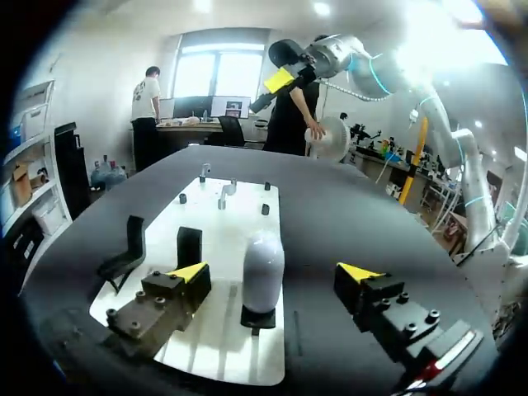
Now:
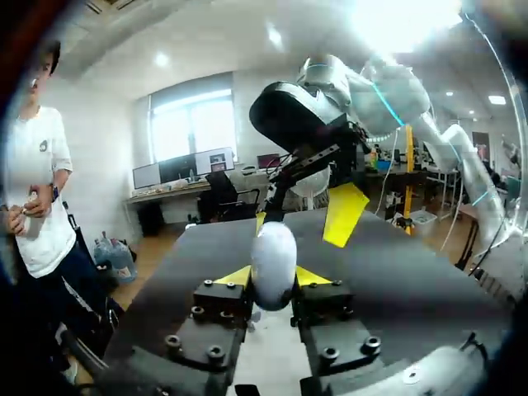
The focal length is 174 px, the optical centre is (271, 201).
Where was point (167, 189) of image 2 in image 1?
[178, 124]
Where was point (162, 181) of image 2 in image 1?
[174, 116]
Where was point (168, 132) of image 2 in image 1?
[192, 72]
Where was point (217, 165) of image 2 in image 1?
[232, 111]
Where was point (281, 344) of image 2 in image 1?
[245, 224]
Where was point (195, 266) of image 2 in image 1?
[188, 166]
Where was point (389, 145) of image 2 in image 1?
[403, 141]
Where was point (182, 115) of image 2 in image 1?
[210, 59]
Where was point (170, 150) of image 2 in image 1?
[189, 89]
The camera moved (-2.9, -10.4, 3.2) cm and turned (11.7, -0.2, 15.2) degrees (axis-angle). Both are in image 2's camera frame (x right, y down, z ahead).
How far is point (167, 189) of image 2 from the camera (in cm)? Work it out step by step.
Match in image 1: (178, 124)
Lens distortion: too large to triangulate
Depth ≈ 201.9 cm
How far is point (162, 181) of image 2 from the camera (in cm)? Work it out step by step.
Match in image 1: (174, 116)
Lens distortion: too large to triangulate
Depth ≈ 220.5 cm
